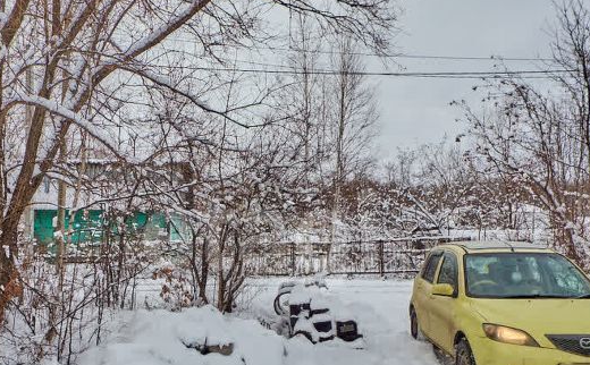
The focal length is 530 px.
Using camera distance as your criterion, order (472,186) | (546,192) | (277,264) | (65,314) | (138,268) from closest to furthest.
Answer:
1. (65,314)
2. (138,268)
3. (546,192)
4. (277,264)
5. (472,186)

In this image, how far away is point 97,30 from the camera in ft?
18.0

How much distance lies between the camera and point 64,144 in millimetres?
5735

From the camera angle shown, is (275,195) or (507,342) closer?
(507,342)

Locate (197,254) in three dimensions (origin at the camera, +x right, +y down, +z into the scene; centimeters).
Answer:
(-152, 112, 797)

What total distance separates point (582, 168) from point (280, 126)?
27.6ft

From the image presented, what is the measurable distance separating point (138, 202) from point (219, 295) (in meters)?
2.60

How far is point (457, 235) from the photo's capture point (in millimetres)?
19982

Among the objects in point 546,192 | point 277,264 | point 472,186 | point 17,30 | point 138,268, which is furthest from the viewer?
point 472,186

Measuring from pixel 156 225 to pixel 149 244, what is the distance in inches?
20.9

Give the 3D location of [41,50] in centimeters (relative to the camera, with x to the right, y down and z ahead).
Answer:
(-240, -123, 488)

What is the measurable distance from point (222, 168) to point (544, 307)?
394 cm

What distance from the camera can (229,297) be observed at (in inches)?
311

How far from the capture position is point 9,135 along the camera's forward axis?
17.5 feet

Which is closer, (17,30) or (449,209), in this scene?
(17,30)

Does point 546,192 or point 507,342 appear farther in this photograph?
point 546,192

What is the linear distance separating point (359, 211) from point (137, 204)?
17.9m

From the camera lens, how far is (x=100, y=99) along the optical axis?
6043mm

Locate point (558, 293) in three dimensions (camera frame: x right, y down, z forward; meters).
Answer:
(2.91, 1.26, 6.09)

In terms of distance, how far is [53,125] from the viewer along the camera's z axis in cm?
574

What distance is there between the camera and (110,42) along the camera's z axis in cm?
592

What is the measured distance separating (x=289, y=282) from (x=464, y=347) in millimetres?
4036

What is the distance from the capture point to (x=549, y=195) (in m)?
11.6
